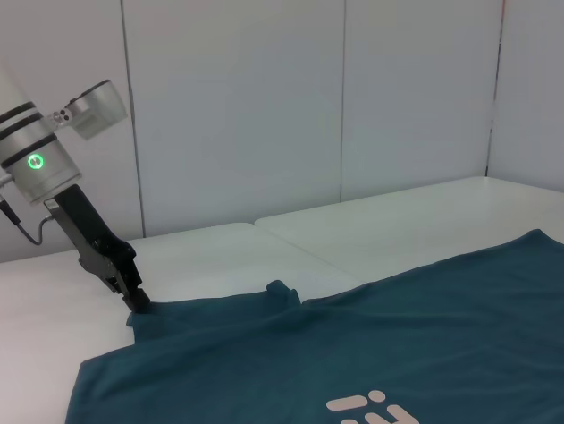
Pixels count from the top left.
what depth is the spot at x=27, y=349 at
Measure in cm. It's 54.1cm away.
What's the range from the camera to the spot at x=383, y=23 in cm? Depth: 97.7cm.
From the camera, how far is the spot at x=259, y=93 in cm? It's roughly 90.4cm from the lens.
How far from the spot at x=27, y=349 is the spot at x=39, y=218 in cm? Approximately 30.5cm.
